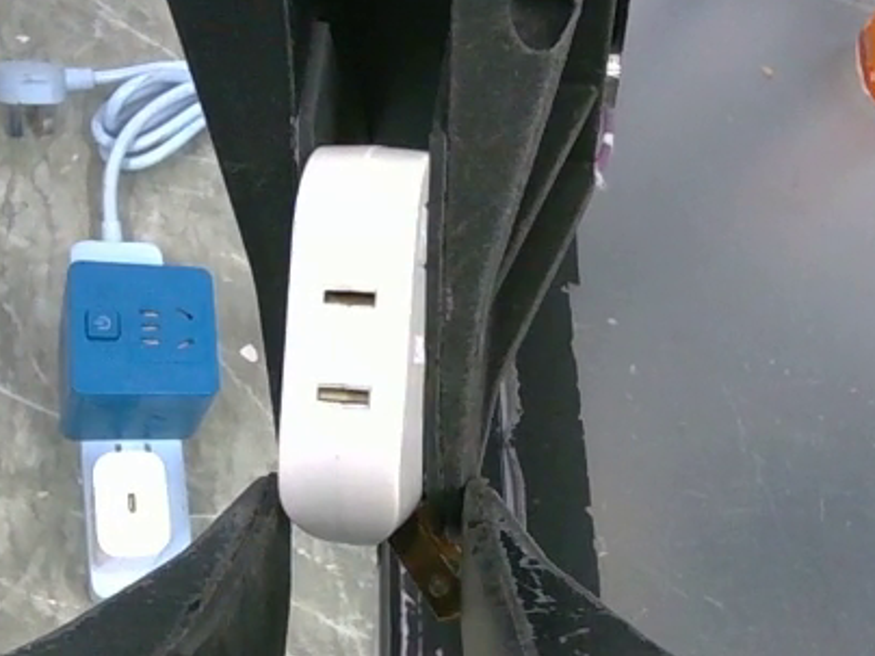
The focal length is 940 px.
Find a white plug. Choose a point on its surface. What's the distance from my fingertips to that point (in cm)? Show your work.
Where the fingertips would meet: pixel (381, 499), depth ≈ 14.9 cm
White plug: pixel (349, 460), depth ≈ 12.2 cm
Forward = object depth - fingertip depth = 12.2 - 14.9 = -2.7 cm
Right of the fingertips ≈ -0.3 cm
Down from the fingertips ≈ -0.8 cm
Distance = √(forward² + right² + down²) = √((-2.7)² + (-0.3)² + (-0.8)²) = 2.8 cm
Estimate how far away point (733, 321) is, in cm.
63.9
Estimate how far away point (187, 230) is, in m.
0.51
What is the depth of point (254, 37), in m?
0.12
